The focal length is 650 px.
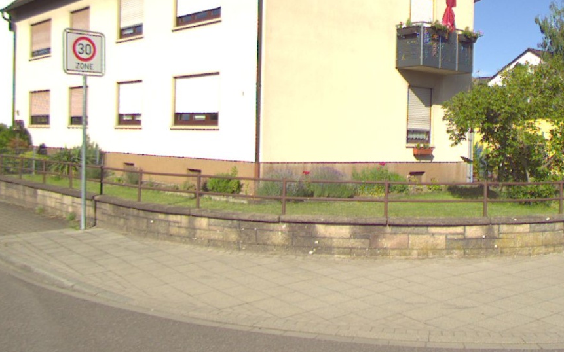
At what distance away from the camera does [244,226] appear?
870cm

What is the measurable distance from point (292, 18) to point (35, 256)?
9488 mm

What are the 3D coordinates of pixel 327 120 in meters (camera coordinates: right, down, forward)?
(1.23, -1.42, 17.04)

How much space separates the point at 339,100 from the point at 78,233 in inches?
348

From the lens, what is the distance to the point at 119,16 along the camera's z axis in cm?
2199

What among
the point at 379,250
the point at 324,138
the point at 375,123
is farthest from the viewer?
the point at 375,123

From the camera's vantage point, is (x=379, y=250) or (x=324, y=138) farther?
(x=324, y=138)

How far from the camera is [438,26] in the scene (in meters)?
17.7

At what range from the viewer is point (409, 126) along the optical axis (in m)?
19.1

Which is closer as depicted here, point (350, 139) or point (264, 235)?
point (264, 235)

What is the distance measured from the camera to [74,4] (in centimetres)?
2480

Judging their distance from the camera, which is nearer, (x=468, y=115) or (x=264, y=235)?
(x=264, y=235)

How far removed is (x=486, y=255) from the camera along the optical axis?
8.22 metres

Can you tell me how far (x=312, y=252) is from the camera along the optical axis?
27.5ft

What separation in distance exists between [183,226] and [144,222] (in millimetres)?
884

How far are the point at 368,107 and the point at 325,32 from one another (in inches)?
96.8

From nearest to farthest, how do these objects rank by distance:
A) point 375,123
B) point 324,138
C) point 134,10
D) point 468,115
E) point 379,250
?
point 379,250 → point 468,115 → point 324,138 → point 375,123 → point 134,10

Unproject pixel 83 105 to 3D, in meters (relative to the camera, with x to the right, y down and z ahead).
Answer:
(-7.16, -2.52, 24.53)

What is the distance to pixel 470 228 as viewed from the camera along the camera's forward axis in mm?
8266

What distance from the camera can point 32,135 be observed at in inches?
1041

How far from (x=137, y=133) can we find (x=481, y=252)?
48.0 ft

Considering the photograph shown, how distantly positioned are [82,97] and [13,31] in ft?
25.4

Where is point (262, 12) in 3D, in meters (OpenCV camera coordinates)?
(-0.44, -3.78, 15.61)
